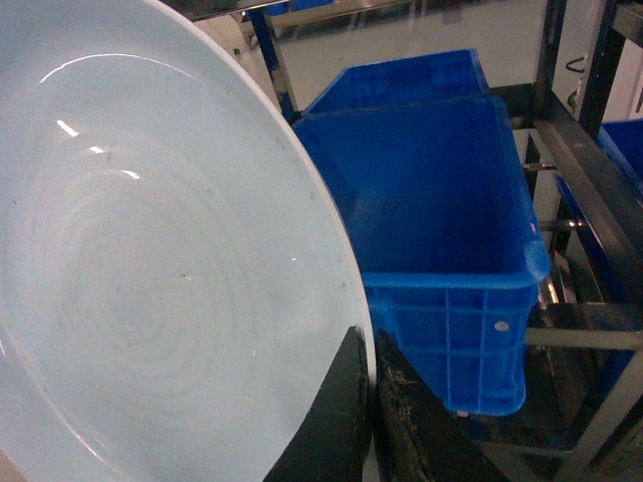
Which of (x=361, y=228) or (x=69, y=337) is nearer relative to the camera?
(x=69, y=337)

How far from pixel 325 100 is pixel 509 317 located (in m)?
0.677

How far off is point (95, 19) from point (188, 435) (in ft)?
0.417

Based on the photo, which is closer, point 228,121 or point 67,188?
point 228,121

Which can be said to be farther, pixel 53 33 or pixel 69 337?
pixel 69 337

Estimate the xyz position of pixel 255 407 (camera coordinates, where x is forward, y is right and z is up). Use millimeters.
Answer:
(121, -21, -47)

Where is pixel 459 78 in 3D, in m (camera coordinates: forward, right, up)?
(1.004, 0.336, 0.438)

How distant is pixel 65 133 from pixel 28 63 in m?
0.020

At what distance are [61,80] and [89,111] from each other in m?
0.011

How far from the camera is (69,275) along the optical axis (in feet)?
0.463

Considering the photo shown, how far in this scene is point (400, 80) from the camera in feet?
3.413

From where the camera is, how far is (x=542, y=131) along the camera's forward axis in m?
0.934

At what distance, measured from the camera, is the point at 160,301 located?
0.128 meters

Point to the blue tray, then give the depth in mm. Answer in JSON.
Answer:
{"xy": [432, 341], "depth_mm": 335}

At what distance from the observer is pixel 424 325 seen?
0.325 metres

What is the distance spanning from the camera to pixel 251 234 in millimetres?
107

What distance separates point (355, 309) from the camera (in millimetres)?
88

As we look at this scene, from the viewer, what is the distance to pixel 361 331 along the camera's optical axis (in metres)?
0.090
